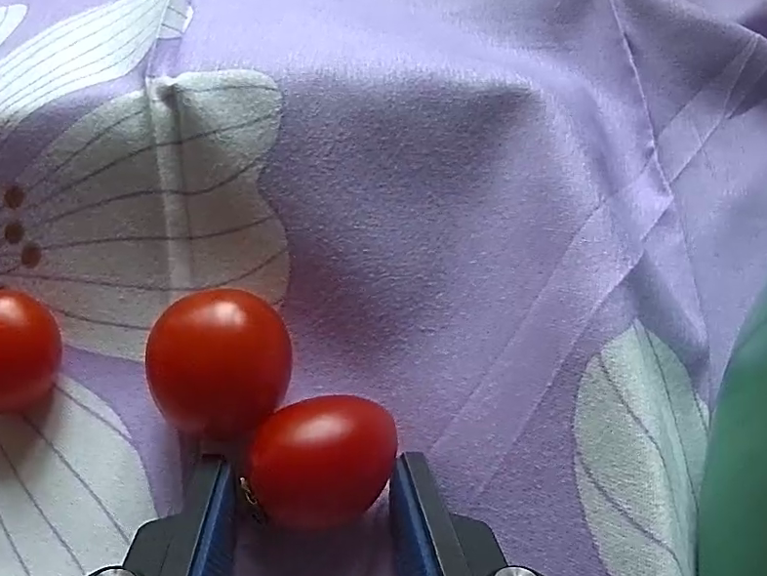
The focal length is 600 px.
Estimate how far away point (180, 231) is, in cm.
14.4
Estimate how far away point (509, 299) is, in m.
0.123
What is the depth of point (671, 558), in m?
0.085
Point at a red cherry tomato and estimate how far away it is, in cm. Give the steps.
Location: (221, 357)
Endpoints: (219, 289), (219, 439)
Span in the image = 439 - 289 = 150 px
Physical span ≈ 3.1 cm
Distance = focal length × physical span / span in the image = 600 × 3.1 / 150 = 12.4 cm
